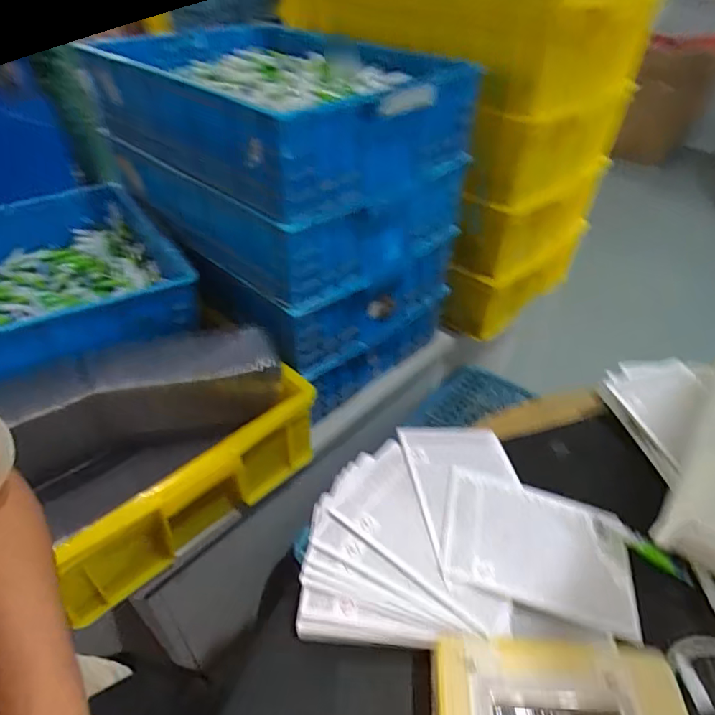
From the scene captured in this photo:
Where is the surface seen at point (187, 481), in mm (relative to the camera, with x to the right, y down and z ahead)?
(-195, 142, 574)

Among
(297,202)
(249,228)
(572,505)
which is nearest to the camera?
(572,505)

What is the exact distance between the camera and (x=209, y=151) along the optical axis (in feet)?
2.041

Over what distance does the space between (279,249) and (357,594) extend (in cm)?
39.1

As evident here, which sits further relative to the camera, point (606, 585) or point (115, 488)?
point (115, 488)

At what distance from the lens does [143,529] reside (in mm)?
572

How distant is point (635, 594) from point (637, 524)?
6.4 cm

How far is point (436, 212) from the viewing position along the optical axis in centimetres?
77.0

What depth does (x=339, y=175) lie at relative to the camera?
1.945 ft

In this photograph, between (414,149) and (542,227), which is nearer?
(414,149)

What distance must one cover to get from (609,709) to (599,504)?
0.190 metres

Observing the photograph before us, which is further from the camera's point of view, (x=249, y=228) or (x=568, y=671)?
(x=249, y=228)

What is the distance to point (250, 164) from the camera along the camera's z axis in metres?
0.577

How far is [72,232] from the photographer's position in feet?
2.805

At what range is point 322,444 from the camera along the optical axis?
84.8 cm

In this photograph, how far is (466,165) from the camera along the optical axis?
760 mm

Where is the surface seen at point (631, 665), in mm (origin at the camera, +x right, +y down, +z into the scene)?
(194, 218, 355)

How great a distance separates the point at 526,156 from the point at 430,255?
0.679 feet

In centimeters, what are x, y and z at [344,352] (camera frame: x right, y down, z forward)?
(-2.0, -0.8, 75.9)

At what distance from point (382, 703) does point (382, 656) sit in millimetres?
31

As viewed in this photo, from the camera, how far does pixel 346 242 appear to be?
2.125 ft

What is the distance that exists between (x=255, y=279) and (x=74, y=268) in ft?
1.186

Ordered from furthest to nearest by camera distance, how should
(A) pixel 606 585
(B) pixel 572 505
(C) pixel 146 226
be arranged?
(C) pixel 146 226
(B) pixel 572 505
(A) pixel 606 585
